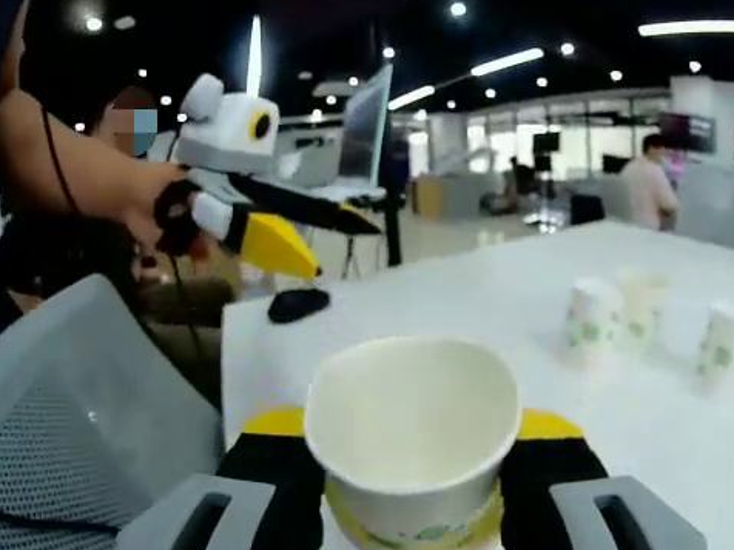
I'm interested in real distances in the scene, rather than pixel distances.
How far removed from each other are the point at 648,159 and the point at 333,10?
198.7 centimetres

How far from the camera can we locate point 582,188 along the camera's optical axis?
400.3 centimetres

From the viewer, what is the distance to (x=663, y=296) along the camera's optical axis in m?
0.23

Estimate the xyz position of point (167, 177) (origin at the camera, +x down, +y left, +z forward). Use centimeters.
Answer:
(-7.7, 16.8, 22.6)

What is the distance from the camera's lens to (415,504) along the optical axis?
0.07 m

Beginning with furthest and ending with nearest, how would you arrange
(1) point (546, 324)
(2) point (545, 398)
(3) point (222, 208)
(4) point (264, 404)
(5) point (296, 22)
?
(5) point (296, 22)
(1) point (546, 324)
(4) point (264, 404)
(2) point (545, 398)
(3) point (222, 208)

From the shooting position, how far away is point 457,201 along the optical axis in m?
5.34

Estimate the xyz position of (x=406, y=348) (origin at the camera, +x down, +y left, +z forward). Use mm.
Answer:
(26, -14, 113)

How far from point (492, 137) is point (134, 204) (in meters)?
5.98

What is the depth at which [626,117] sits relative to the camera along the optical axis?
373.3 cm

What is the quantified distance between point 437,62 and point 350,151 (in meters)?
4.58

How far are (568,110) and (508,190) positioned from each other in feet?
6.33

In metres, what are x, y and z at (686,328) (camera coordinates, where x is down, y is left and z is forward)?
(0.077, -0.409, 0.266)

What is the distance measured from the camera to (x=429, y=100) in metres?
5.19

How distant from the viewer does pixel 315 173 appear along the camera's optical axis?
6.17 meters

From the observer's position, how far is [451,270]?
1.980 feet

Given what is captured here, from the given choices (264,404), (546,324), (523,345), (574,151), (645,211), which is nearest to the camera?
(264,404)

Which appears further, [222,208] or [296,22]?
[296,22]

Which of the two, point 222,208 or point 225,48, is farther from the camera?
point 225,48

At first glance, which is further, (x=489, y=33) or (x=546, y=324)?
(x=489, y=33)

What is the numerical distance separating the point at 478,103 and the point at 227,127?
5998 millimetres

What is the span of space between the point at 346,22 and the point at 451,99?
17.964 feet

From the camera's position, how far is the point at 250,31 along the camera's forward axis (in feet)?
9.15
